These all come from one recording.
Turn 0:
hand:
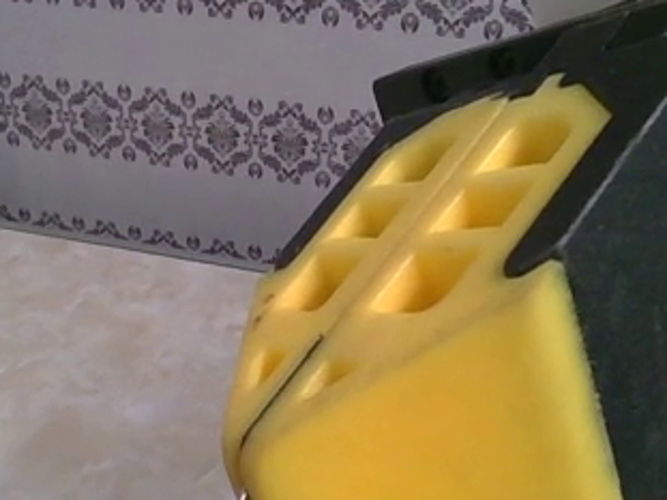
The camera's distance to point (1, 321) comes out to 23.0 inches.
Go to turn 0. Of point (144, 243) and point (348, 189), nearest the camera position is point (348, 189).
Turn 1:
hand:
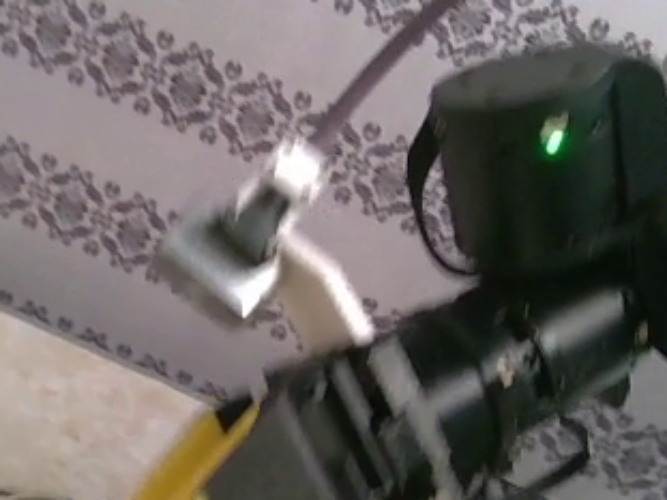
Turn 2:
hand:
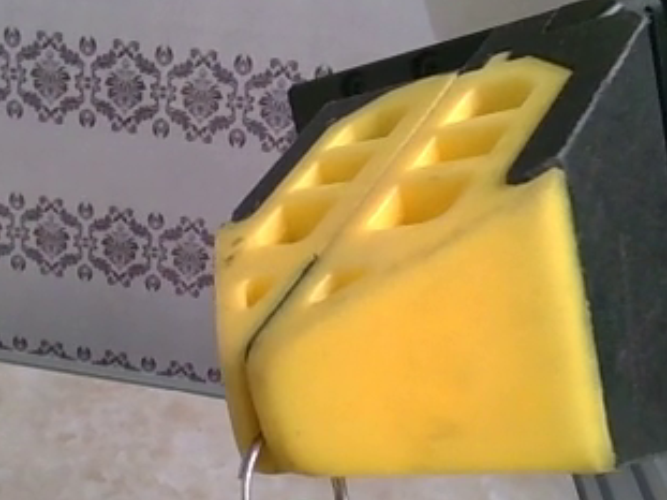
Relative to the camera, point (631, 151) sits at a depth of 4.2 inches.
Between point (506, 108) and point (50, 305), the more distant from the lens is point (50, 305).
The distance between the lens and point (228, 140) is 25.7 inches.
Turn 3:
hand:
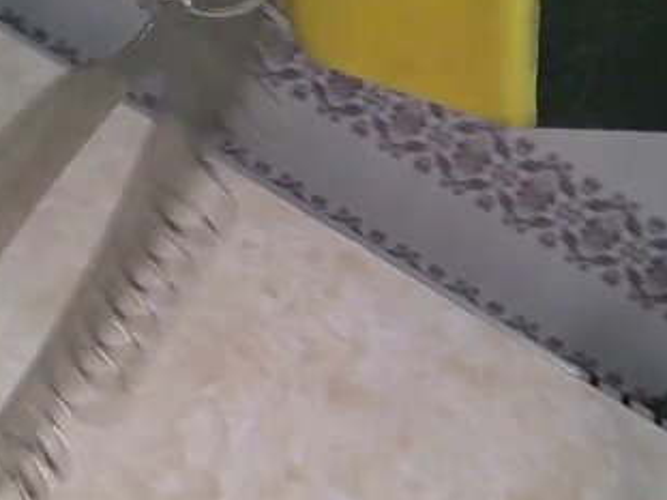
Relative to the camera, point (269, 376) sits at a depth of 19.6 inches.
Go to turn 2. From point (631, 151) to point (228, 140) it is 22.2 inches.
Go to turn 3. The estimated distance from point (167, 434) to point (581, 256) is 16.2 inches.
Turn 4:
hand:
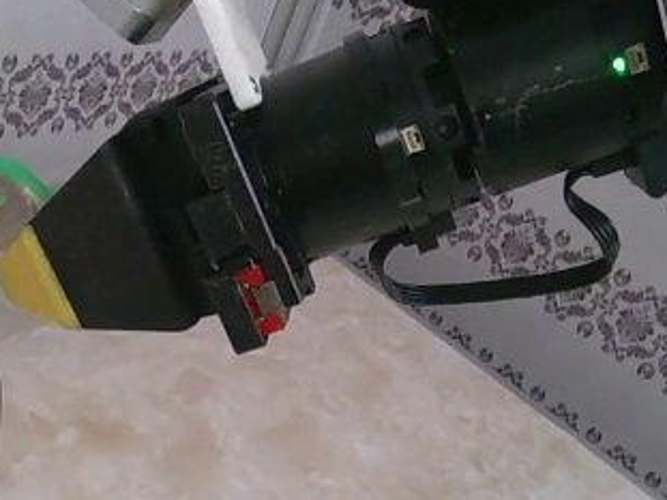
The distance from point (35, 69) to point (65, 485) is 13.5 inches.
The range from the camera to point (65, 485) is 17.0 inches.
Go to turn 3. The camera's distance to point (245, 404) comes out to 18.5 inches.
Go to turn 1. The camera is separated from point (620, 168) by 11.0 inches.
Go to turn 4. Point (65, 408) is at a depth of 18.9 inches.
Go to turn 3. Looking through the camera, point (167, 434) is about 16.8 inches away.
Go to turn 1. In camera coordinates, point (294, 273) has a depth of 10.9 inches.
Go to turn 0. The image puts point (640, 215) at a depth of 3.6 inches.
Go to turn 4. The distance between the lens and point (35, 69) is 25.0 inches.
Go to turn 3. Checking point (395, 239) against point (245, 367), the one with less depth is point (245, 367).
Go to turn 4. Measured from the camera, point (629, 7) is 8.7 inches away.
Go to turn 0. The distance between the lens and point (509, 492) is 3.4 inches.
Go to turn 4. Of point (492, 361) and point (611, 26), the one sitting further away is point (492, 361).
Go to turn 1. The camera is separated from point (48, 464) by 19.7 inches.
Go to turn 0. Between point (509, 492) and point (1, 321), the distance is 22.0 inches.
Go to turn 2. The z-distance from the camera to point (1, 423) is 22.0 inches.
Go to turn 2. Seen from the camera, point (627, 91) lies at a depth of 4.2 inches.
